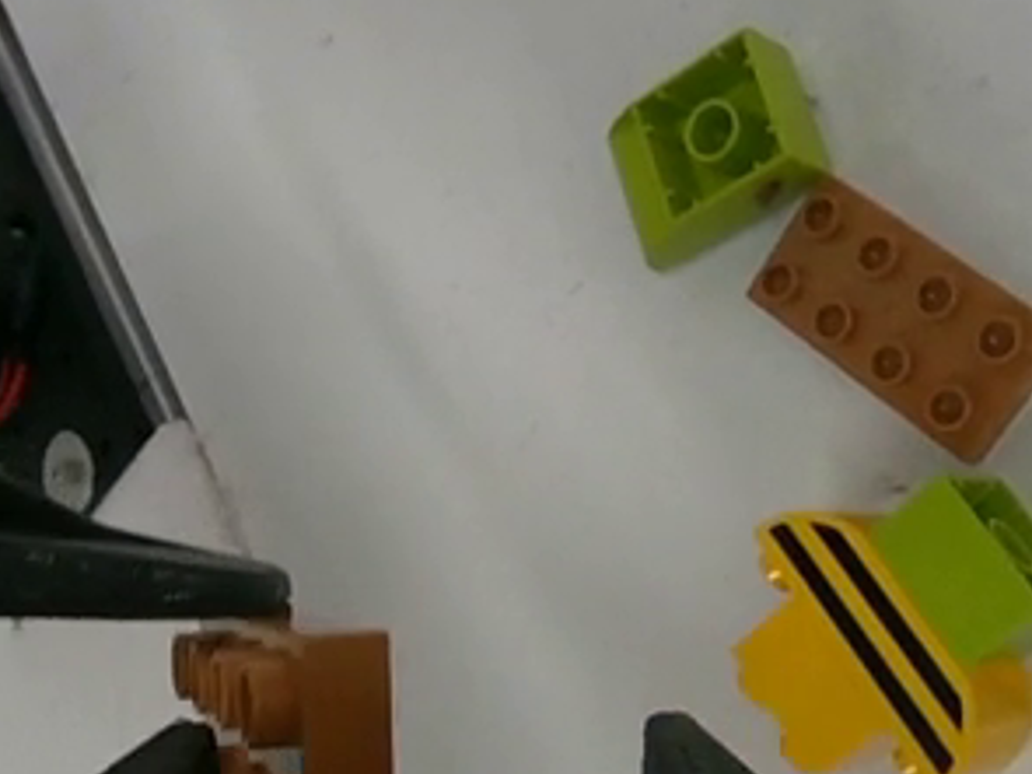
Sorting detections by x descending, would the green brick at (718, 141) come after or before an object sitting exactly at the image centre?
before
With sorted(objs, key=lambda o: o.x), would the green brick at (718, 141) appear after or before a detection at the image's centre column?
after
Where would you grab the orange-brown lego plate at (935, 334), its right or left side, to pull it out toward the nearest side edge of the image?
right
